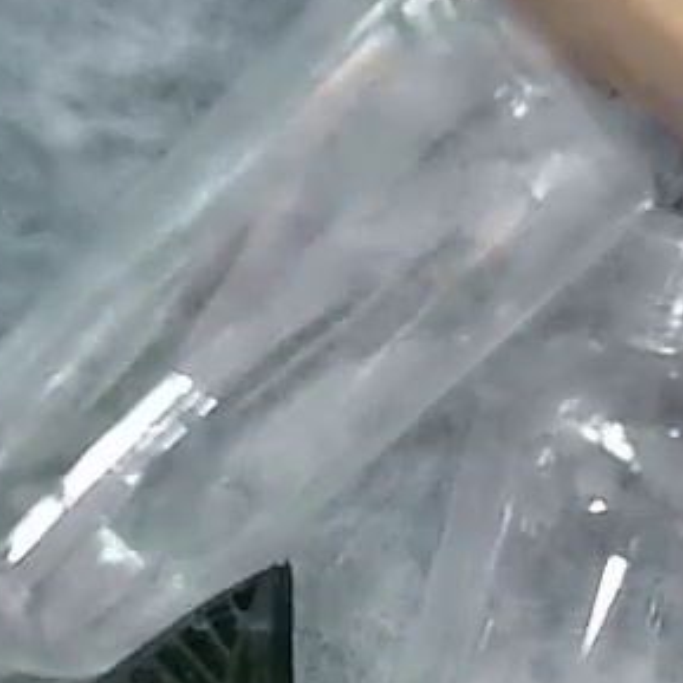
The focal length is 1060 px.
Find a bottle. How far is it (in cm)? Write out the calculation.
Position in the image: (405, 178)
Edges: (95, 255), (333, 492)
Size in pixels = sqrt((333 - 95)^2 + (492 - 255)^2) = 336 px
Real size ≈ 4.7 cm
Depth = focal length * real size / size in pixels = 1060 * 4.7 / 336 = 14.8 cm
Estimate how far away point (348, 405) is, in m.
0.150
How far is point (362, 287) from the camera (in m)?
0.145
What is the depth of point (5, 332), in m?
0.151
